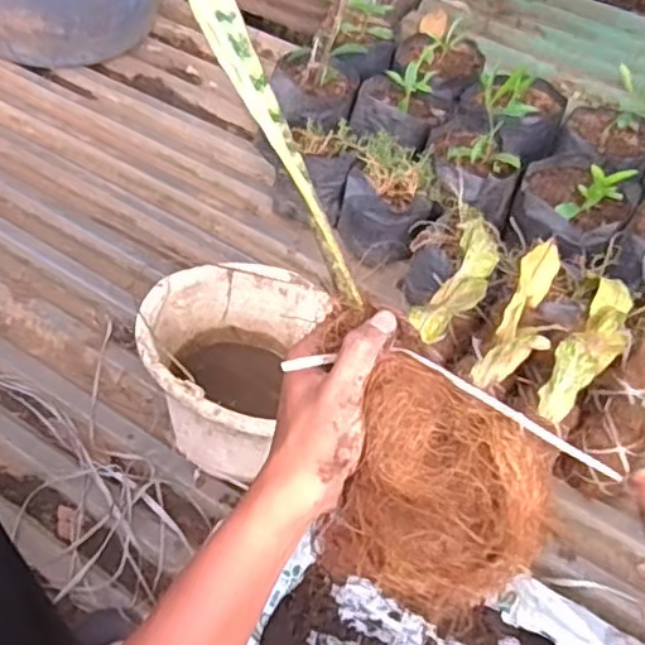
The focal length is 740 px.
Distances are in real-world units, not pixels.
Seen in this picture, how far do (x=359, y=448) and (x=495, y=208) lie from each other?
74.8 centimetres

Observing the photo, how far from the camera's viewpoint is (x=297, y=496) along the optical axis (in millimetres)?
409

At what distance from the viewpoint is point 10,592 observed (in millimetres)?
448

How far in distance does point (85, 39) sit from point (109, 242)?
47.0 cm

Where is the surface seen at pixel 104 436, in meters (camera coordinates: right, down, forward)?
(-0.261, 0.136, 0.866)

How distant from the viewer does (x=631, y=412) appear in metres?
0.843

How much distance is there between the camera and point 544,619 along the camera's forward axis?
2.464 ft

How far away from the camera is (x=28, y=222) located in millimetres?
1091

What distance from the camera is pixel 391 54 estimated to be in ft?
3.978

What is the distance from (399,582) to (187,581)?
0.114m

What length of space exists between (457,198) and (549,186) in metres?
0.148

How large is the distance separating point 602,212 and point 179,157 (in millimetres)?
674

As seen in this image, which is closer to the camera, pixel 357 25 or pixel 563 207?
pixel 563 207

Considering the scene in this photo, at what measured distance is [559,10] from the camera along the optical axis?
165.4 centimetres

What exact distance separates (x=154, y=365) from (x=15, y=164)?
2.065 feet

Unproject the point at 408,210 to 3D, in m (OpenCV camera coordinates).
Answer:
(0.120, -0.160, 1.060)

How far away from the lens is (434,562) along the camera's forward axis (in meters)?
0.391

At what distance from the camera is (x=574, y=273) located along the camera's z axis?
100.9 cm

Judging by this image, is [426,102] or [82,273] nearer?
[82,273]

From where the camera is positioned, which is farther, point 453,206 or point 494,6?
point 494,6

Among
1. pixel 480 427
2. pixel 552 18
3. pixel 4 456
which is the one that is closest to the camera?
pixel 480 427

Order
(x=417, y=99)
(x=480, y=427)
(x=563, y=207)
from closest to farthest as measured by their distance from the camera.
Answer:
1. (x=480, y=427)
2. (x=563, y=207)
3. (x=417, y=99)

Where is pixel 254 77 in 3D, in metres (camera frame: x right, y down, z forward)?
(-0.038, -0.134, 0.401)
